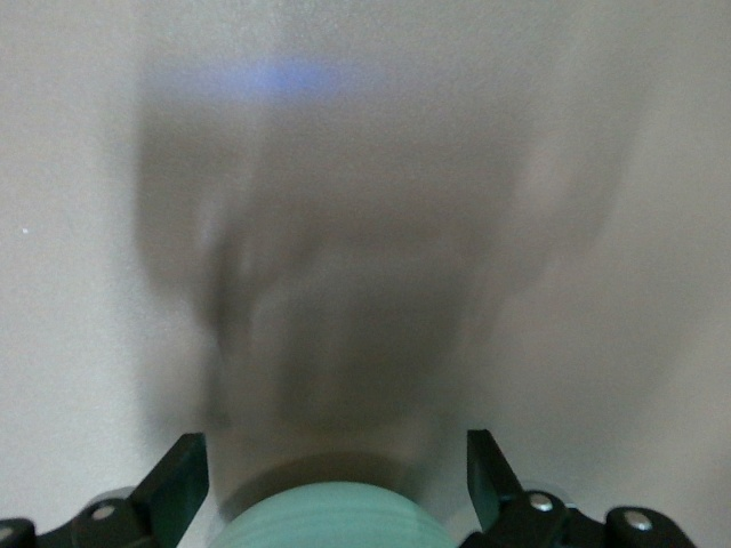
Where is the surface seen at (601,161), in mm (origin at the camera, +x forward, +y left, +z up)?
(148, -79, 39)

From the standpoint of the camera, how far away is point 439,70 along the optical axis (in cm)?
12.8

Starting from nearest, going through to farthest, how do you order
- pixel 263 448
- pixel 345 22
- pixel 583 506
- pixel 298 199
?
pixel 345 22, pixel 298 199, pixel 263 448, pixel 583 506

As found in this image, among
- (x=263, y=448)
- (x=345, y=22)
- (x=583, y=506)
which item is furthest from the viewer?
(x=583, y=506)

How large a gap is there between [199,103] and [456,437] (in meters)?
0.168

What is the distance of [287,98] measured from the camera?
0.127 metres

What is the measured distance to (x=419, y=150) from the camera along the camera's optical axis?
0.454 feet

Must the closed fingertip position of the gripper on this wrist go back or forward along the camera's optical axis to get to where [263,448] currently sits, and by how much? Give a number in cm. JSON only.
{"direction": "forward", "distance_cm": 2.3}

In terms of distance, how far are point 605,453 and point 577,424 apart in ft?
0.101

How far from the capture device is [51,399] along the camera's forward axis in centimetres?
16.3

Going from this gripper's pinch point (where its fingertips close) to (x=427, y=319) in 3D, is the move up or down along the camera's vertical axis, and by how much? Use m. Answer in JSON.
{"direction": "up", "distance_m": 0.043}

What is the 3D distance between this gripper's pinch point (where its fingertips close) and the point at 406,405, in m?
0.035

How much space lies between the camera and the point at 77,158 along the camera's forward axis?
0.127 meters

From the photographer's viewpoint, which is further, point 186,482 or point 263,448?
point 263,448

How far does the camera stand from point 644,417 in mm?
210

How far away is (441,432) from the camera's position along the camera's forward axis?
7.74 inches

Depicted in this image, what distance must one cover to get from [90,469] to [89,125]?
140 mm

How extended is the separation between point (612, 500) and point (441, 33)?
0.247 m

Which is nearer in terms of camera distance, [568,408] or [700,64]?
[700,64]

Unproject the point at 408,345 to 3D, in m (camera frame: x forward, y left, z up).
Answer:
(0.172, -0.016, -0.027)

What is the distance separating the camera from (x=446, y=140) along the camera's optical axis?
0.453ft

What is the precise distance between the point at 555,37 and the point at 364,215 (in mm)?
77

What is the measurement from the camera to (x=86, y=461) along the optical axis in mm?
178

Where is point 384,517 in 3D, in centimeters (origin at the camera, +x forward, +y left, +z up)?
(17.1, -0.6, -9.5)

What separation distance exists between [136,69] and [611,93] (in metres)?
0.141

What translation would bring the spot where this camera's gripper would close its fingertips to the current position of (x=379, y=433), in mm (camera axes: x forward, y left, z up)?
(28, -16, -9)

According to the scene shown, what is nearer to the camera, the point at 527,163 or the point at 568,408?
the point at 527,163
